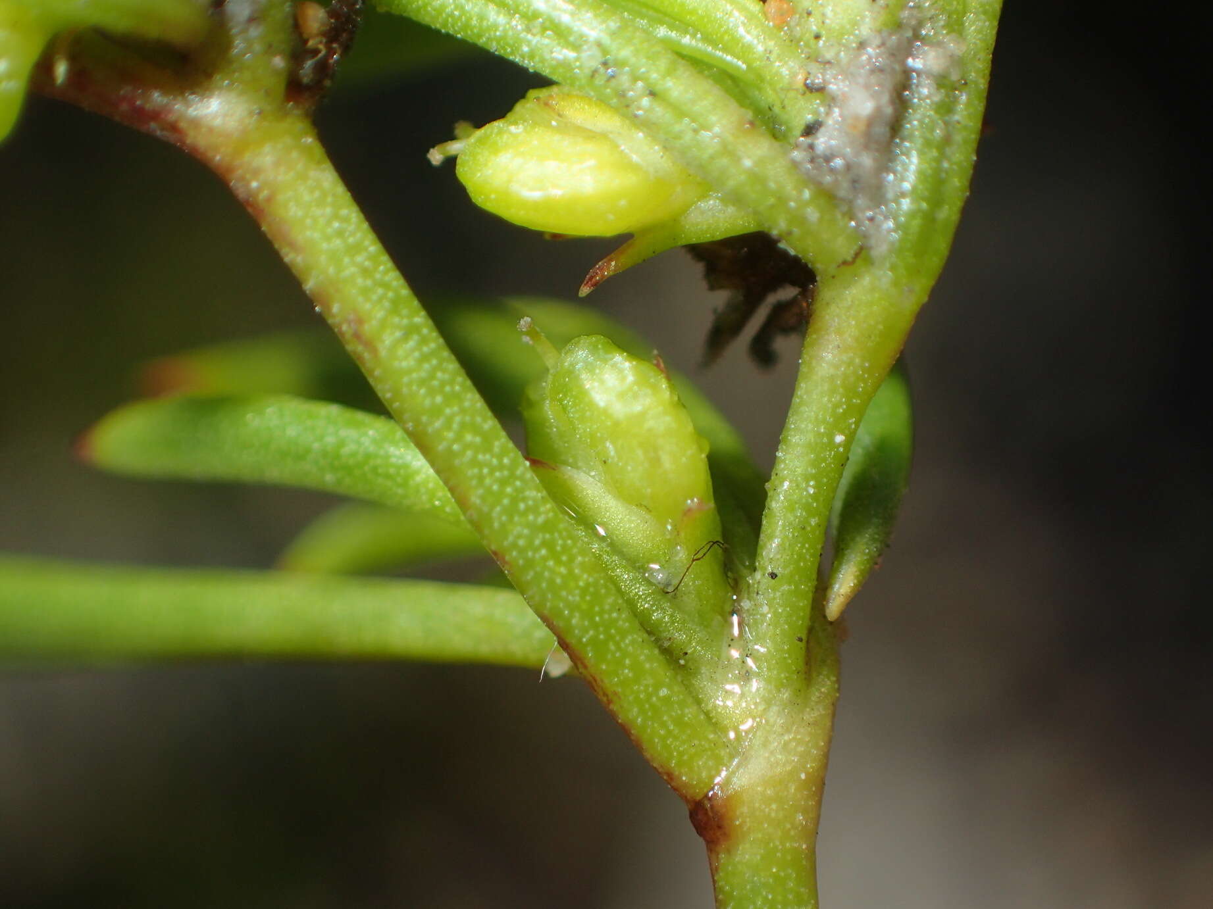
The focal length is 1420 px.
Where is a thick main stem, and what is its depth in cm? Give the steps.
Location: (405, 364)
Opposite edges: (114, 49), (709, 782)
Span in the image = √((709 - 114)² + (782 - 49)²) = 944 px
True span ≈ 1.0 cm
Distance from the camera = focal length · true span / span in the image = 1420 · 1.0 / 944 = 1.5 cm
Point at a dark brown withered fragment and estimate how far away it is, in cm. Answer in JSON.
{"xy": [751, 290], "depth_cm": 1.8}
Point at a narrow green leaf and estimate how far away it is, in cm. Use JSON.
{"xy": [270, 450], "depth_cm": 1.8}
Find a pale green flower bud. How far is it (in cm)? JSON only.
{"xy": [571, 169], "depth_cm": 1.6}
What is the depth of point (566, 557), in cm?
1.5
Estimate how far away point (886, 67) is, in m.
0.01
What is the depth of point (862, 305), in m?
0.01
